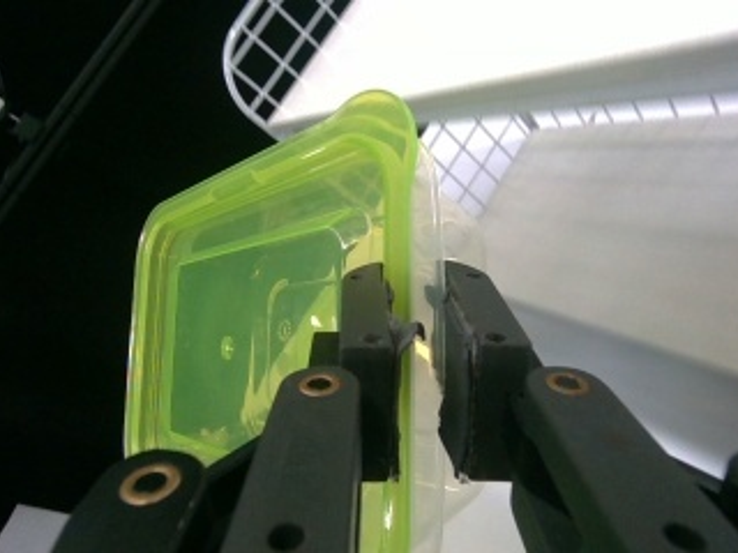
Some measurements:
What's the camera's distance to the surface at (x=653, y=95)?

approx. 10.9 centimetres

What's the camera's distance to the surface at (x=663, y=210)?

approx. 29.9 centimetres

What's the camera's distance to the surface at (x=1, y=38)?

approx. 91.2 centimetres

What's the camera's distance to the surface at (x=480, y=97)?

approx. 15.2 centimetres

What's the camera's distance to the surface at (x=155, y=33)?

approx. 100.9 centimetres

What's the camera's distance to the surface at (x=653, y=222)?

approx. 29.9 centimetres

